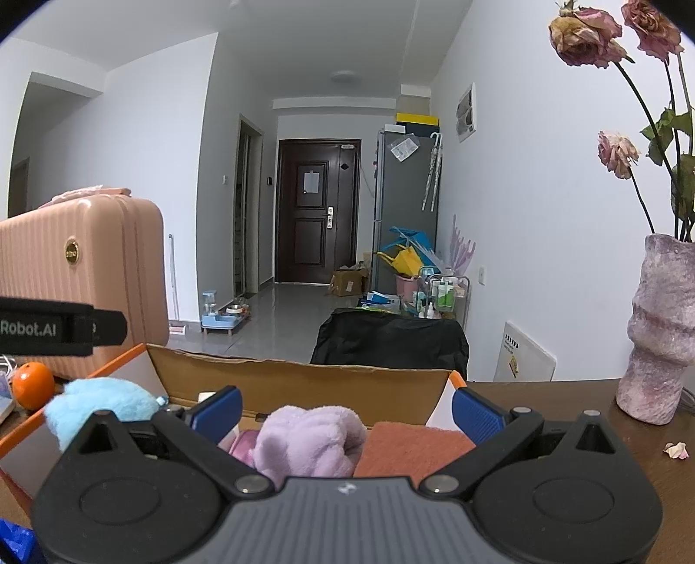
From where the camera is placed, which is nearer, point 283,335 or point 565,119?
point 565,119

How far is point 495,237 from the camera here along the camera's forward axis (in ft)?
4.667

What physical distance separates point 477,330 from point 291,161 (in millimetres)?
3753

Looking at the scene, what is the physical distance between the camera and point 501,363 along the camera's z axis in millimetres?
1244

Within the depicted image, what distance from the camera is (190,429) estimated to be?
2.94 inches

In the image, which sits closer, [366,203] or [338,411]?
[338,411]

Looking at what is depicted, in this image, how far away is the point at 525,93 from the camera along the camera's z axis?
3.088 feet

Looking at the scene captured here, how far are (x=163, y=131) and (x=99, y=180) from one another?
2.797 feet

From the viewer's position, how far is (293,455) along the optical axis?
0.152 m

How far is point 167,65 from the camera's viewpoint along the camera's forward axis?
1.904m

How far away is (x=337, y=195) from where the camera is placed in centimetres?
434.9

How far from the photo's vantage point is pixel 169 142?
2131 mm

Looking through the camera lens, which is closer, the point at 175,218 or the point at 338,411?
the point at 338,411

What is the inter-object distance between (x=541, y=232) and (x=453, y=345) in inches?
20.84

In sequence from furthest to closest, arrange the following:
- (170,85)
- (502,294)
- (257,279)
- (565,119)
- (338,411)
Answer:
(257,279)
(170,85)
(502,294)
(565,119)
(338,411)

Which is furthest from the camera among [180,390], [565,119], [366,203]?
[366,203]

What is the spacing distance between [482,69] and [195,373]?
2025mm

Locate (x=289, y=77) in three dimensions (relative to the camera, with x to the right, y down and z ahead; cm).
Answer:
(-69.0, -278.1, 301.2)

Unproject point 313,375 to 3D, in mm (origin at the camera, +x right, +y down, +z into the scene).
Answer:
(-32, 58, 297)

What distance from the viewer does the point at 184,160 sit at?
2.182m

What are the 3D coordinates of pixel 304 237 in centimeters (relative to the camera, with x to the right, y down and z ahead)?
(-62.8, -109.2, 451.9)

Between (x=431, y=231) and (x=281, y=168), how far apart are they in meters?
2.652

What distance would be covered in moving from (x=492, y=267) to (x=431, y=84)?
258.1 centimetres
